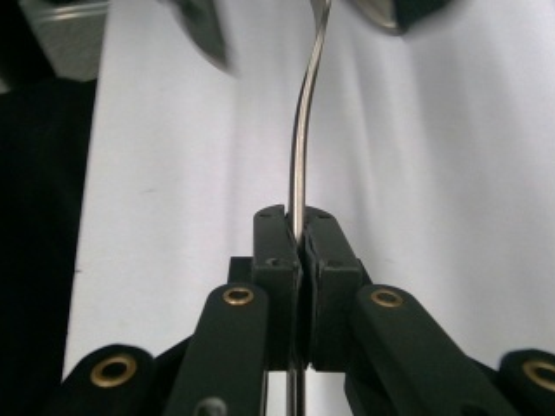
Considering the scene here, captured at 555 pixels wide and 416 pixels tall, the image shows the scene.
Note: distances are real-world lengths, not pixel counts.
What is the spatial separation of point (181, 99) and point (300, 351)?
0.457ft

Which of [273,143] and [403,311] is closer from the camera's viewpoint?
[403,311]

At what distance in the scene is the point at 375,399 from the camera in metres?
0.066

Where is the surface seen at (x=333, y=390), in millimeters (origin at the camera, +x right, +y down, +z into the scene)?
(17, 55, 114)

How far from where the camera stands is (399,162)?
0.165m

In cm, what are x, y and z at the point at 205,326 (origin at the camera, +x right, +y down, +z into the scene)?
(-1.2, 2.0, 6.2)

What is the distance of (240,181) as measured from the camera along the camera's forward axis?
16.5cm

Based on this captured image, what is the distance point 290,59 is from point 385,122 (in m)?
0.057

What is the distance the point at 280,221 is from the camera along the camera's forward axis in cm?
10.0

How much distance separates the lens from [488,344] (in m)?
0.138

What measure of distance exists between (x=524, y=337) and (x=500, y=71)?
11.7 centimetres

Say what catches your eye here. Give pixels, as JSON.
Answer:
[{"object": "slim metal handle", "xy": [300, 130]}]

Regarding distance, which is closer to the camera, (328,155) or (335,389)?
(335,389)

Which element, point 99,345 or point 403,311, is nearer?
point 403,311

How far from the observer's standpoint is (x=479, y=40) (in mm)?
186

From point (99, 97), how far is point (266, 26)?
0.093m

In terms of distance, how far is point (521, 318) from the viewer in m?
0.141

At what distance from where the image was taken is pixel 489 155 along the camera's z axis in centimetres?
16.5
